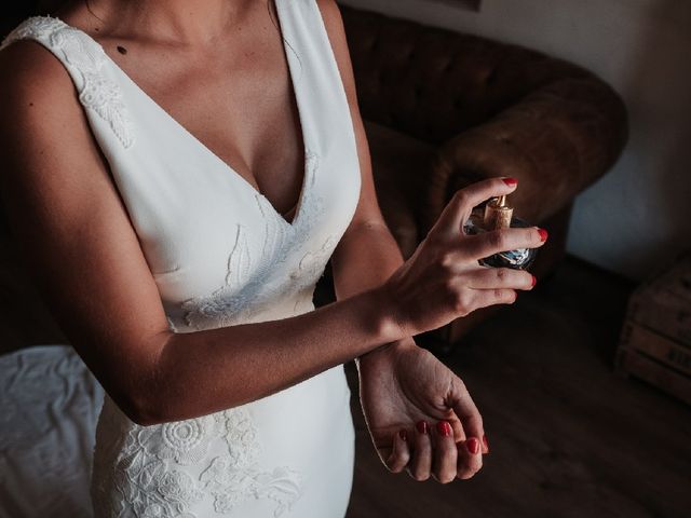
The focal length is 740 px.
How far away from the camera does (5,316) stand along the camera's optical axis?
2.96m

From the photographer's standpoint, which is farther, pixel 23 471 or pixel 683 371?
pixel 683 371

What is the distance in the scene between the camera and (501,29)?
123 inches

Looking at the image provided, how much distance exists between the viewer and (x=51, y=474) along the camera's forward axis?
2055 millimetres

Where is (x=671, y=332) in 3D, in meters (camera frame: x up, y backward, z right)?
(-0.24, -2.42, 1.06)

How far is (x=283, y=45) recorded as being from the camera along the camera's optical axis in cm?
115

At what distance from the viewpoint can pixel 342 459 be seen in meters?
1.27

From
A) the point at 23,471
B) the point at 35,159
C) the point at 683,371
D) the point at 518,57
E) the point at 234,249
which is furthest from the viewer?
the point at 518,57

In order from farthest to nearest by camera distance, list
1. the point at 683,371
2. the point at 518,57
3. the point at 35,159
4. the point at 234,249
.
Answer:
the point at 518,57 > the point at 683,371 > the point at 234,249 > the point at 35,159

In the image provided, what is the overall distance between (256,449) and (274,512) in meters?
0.11

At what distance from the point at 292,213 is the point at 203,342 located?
30cm

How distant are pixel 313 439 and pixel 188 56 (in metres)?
0.60

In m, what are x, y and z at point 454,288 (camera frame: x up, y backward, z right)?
(-0.03, -0.71, 0.10)

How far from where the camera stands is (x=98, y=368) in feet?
2.77

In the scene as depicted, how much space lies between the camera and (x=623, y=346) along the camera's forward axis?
2.55m

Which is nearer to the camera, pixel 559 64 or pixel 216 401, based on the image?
pixel 216 401

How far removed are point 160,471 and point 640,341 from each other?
6.30 feet

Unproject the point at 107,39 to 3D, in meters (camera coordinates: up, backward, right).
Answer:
(0.27, -0.93, -0.30)

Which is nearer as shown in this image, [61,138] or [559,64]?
[61,138]

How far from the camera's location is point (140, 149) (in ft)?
2.93

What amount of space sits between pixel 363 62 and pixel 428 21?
36 centimetres

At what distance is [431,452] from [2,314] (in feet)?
8.35

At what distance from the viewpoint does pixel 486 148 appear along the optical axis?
232cm
